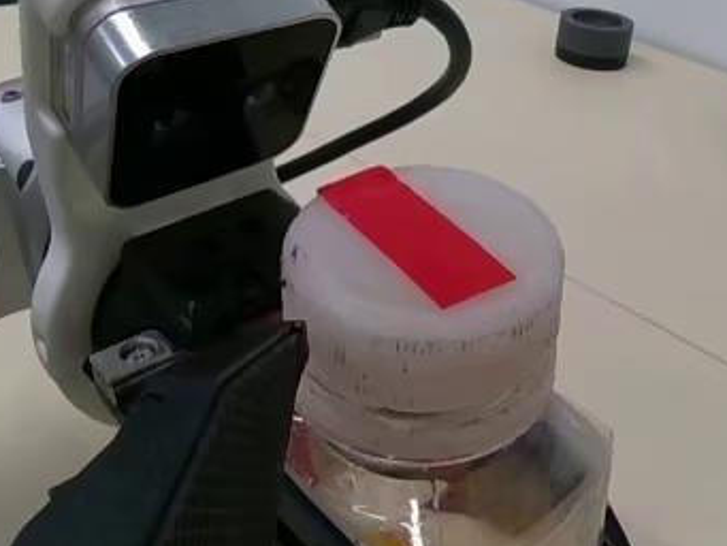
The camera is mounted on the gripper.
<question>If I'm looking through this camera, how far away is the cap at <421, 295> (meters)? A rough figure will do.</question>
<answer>Estimated at 0.12 meters.</answer>
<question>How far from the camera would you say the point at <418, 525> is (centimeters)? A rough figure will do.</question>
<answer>About 13 centimeters.</answer>
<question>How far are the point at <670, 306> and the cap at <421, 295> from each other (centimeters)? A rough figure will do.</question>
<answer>Roughly 33 centimeters.</answer>
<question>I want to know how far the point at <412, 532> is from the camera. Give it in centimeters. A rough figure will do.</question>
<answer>Somewhere near 13 centimeters.</answer>
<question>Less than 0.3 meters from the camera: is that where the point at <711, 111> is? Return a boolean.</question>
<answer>False</answer>
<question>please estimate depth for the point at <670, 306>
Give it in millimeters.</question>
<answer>Depth: 412 millimeters.</answer>
